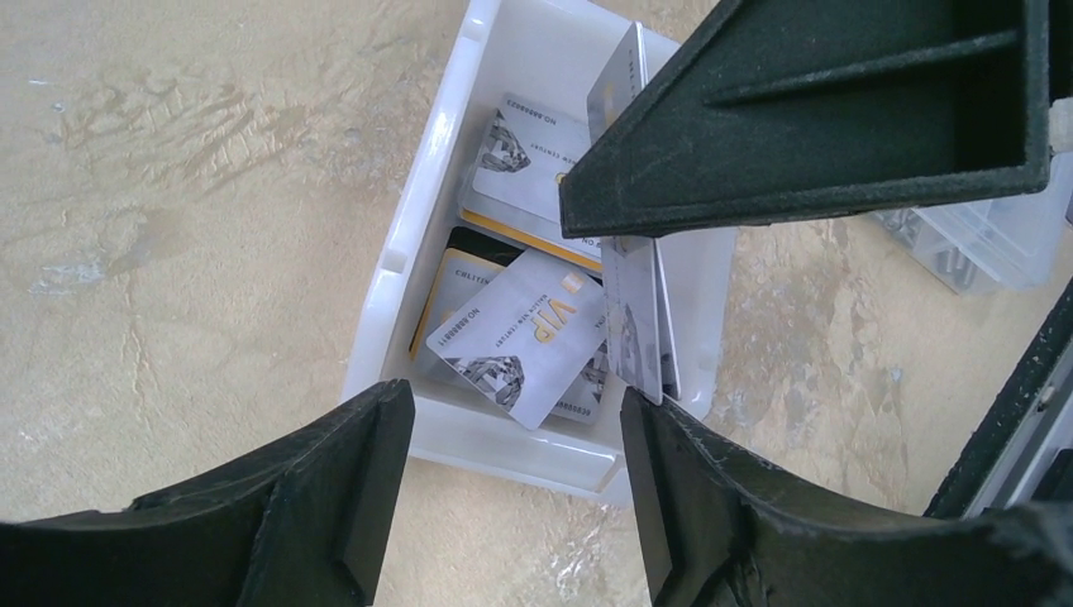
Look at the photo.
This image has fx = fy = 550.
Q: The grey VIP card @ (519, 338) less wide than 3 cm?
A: no
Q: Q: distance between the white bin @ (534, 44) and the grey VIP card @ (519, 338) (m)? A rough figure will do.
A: Around 0.12 m.
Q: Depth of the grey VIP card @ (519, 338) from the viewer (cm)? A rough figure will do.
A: It's roughly 22 cm from the lens.
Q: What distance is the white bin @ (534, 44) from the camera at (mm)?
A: The camera is 221 mm from the white bin @ (534, 44).
